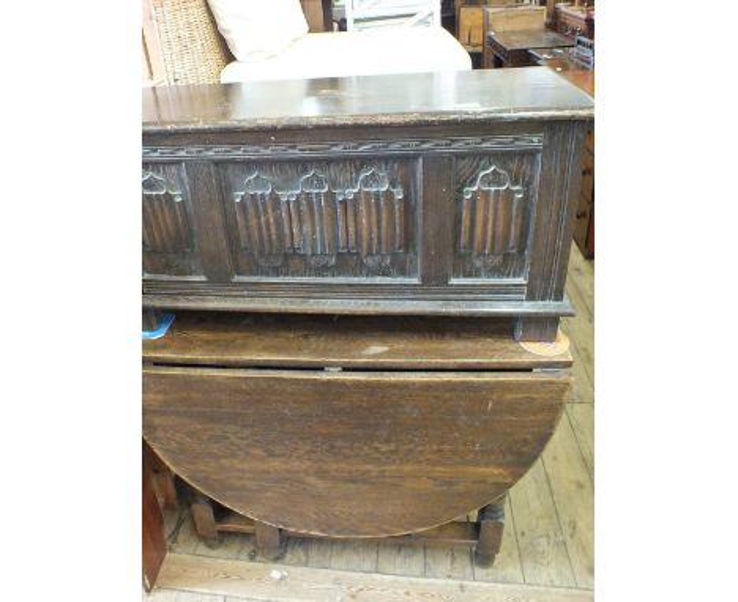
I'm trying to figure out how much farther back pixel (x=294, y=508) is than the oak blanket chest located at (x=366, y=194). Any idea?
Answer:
40cm.
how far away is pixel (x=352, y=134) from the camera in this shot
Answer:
160cm.
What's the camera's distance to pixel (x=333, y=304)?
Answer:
182cm.
